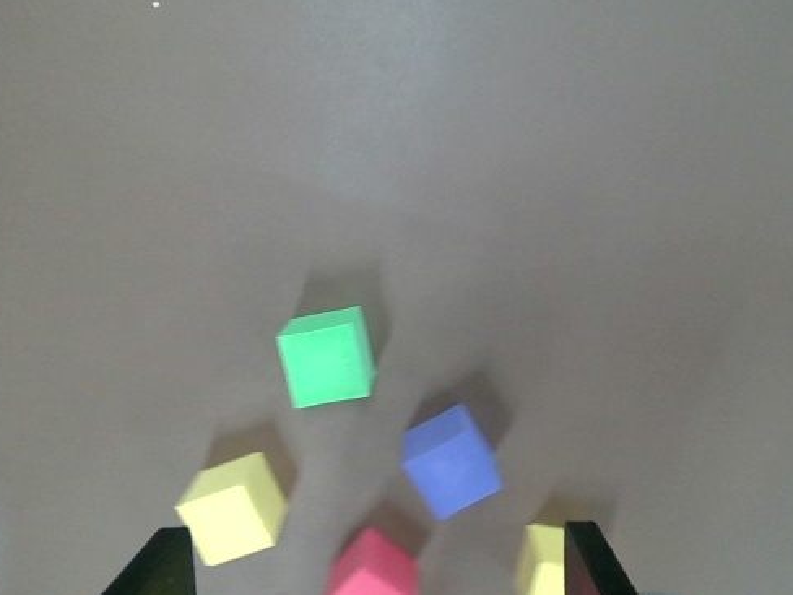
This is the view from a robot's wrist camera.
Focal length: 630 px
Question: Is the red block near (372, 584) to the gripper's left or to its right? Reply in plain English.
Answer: With the gripper as reference, the red block near (372, 584) sits to the left.

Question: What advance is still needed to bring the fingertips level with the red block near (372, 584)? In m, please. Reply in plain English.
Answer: The red block near (372, 584) lies ahead of the gripper tips, along the gripper axis, by 0.345 metres.

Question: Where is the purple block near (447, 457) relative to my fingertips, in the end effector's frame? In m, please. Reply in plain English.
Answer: Using the gripper's own axes, the move from the fingertips to the purple block near (447, 457) is 0.035 metres right, 0.101 metres down and 0.333 metres forward.

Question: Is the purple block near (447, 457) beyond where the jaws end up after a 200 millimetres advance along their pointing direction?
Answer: Yes.

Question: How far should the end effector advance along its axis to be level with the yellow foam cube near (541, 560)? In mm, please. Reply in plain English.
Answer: To be level with the yellow foam cube near (541, 560), the gripper must still advance 348 millimetres.

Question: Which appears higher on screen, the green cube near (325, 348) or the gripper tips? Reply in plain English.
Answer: The green cube near (325, 348) is higher in the picture.

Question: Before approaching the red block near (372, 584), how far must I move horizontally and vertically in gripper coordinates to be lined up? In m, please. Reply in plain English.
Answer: The alignment correction needed for the red block near (372, 584) in the tool frame is 0.027 metres left and 0.217 metres down.

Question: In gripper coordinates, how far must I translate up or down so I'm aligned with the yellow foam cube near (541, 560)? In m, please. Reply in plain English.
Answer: The up/down move of the end effector in its own frame that lines it up with the yellow foam cube near (541, 560) is 0.197 metres down.

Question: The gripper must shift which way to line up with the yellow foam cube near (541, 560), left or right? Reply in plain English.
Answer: Relative to my fingers, the yellow foam cube near (541, 560) is on my right.

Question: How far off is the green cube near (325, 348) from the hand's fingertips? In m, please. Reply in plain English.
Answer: The distance from the fingertips to the green cube near (325, 348) is 0.329 metres.

